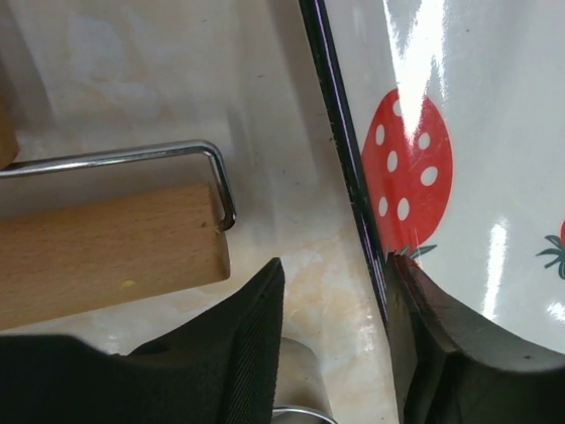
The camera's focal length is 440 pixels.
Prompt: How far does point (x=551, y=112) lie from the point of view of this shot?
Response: 146 millimeters.

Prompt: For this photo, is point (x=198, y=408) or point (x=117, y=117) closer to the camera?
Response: Point (x=198, y=408).

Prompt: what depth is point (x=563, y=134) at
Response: 152 millimeters.

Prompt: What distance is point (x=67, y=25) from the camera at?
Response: 115 millimeters.

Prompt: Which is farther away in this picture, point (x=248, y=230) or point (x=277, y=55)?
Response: Point (x=248, y=230).

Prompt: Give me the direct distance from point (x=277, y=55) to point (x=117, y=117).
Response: 49 millimeters.

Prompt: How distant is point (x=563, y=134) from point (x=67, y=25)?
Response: 165 millimeters.

